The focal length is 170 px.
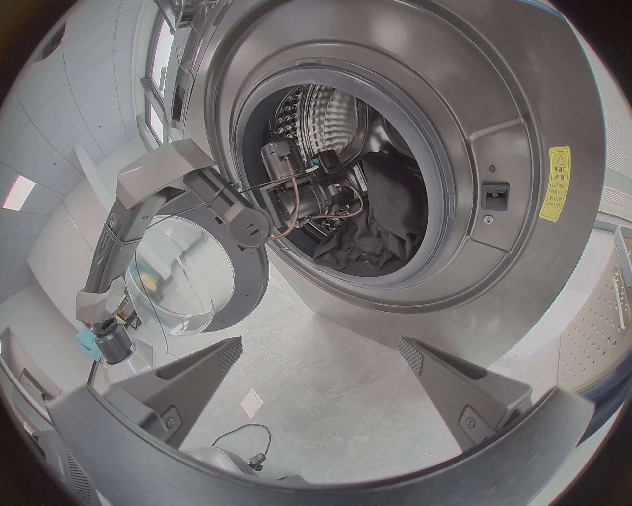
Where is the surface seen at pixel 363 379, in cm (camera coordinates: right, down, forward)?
(13.7, 37.1, 41.5)

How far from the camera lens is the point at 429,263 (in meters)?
0.169

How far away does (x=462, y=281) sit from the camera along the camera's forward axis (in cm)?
15.3

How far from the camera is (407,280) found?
0.693ft

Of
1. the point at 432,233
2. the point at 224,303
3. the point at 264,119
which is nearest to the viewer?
the point at 432,233

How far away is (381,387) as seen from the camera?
1.237 ft

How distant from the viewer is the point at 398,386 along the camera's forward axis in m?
0.358

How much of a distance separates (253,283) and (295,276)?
0.117m

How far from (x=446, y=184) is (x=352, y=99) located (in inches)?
14.44

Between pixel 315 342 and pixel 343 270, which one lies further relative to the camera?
pixel 315 342

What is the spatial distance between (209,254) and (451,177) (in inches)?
16.63

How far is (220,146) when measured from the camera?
9.80 inches

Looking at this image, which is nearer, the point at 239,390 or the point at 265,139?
the point at 265,139

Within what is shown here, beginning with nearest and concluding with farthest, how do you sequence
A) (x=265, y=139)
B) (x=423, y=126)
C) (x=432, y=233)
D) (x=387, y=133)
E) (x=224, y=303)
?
(x=423, y=126), (x=432, y=233), (x=265, y=139), (x=387, y=133), (x=224, y=303)

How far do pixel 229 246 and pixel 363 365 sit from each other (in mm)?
498

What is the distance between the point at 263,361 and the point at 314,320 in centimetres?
27.3

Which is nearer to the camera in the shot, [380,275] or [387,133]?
[380,275]

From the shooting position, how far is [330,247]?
0.362 meters

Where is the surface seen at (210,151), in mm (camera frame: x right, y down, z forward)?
(-203, -193, 265)

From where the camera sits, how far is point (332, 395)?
0.412m

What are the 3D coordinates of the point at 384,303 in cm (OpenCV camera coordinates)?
(12.5, 9.4, 29.0)

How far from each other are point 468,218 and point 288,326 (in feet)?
2.349

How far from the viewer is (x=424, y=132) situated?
0.093 meters
